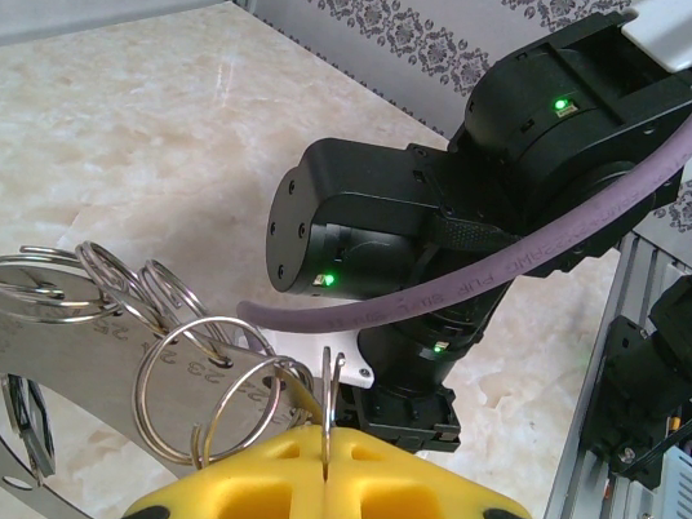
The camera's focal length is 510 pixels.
Looking at this photo, is the point at (408, 293) or the point at (191, 278) farther from where the picture was taken? Seen from the camera, of the point at (408, 293) and the point at (191, 278) the further one is the point at (191, 278).
